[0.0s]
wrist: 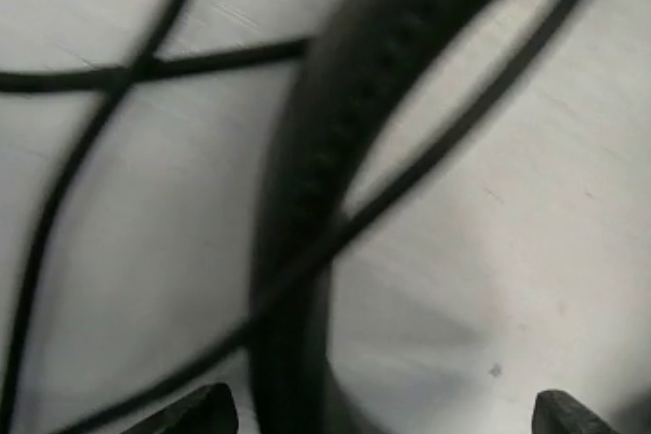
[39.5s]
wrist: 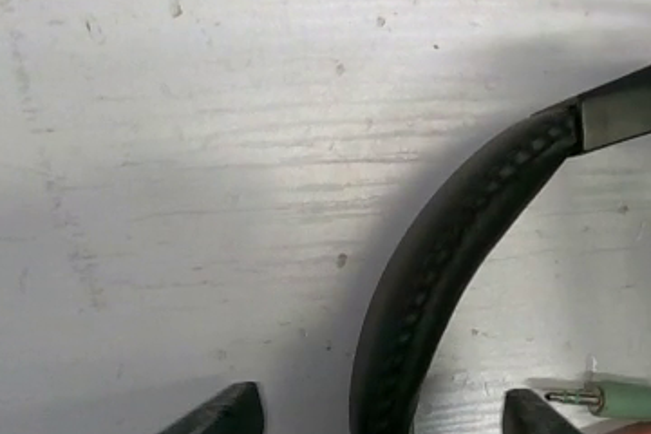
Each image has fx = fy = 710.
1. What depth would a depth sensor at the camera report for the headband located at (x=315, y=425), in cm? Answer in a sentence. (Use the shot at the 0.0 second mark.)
The range from the camera to the headband located at (x=315, y=425) is 13.5cm.
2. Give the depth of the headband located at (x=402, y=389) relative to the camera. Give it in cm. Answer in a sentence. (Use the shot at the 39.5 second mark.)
The depth of the headband located at (x=402, y=389) is 13.4cm.
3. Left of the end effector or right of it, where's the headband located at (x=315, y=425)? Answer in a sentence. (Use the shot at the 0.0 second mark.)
The lateral correction needed for the headband located at (x=315, y=425) is to the left.
